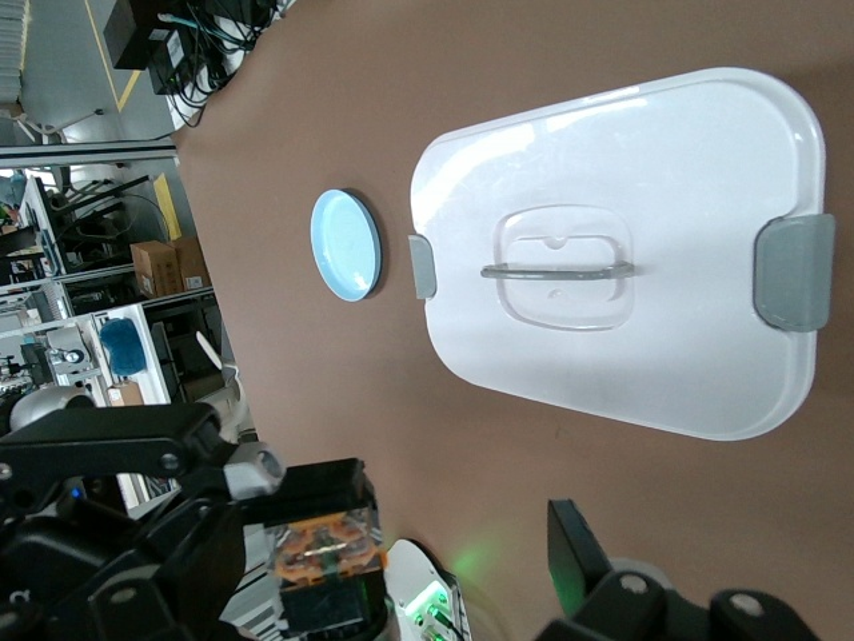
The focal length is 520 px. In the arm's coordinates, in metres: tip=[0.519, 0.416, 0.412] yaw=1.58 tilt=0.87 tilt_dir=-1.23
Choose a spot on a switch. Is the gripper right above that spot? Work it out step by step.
Switch: at (320, 556)
Where the gripper would land: (711, 315)
Offset right in the image ≈ -0.014 m
Offset up in the image ≈ -0.016 m
Image right, in the arm's axes = (cos(yaw), sin(yaw)) = (cos(1.58), sin(1.58)) = (-0.009, 1.000)
Image up, in the arm's axes = (-sin(yaw), cos(yaw)) = (-1.000, -0.009)
Move = offset right × image right + offset up × image up = -0.014 × (-0.009, 1.000) + (-0.016) × (-1.000, -0.009) = (0.016, -0.014) m
Goal = tip + move = (0.519, 0.416) + (0.016, -0.014) = (0.535, 0.402) m
Length of the move = √(0.016² + (-0.014)²) = 0.021 m
Lined up (within 0.02 m)? 0.021 ≥ 0.02, so no
